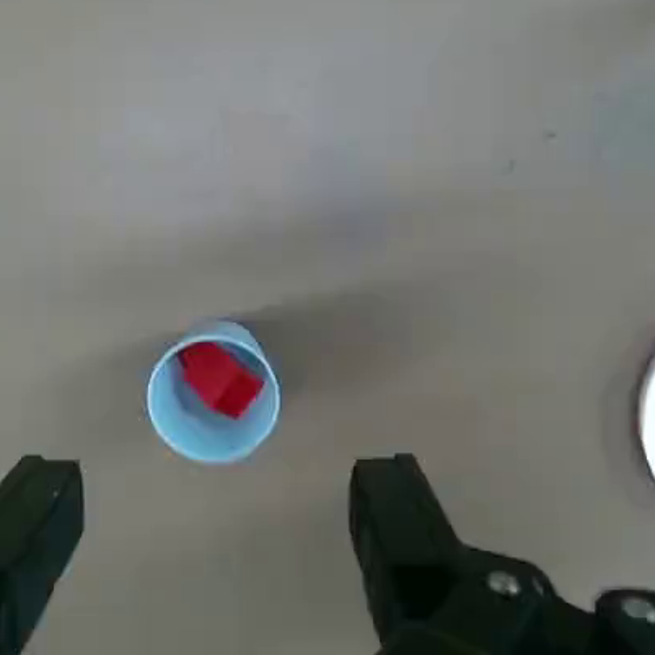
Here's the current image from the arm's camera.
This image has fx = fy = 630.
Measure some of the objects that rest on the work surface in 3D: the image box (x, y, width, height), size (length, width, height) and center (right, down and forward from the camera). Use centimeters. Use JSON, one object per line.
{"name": "light blue cup", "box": [147, 321, 133, 143], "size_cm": [7.7, 7.5, 7.6], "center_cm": [-7.2, 3.6, 40.8]}

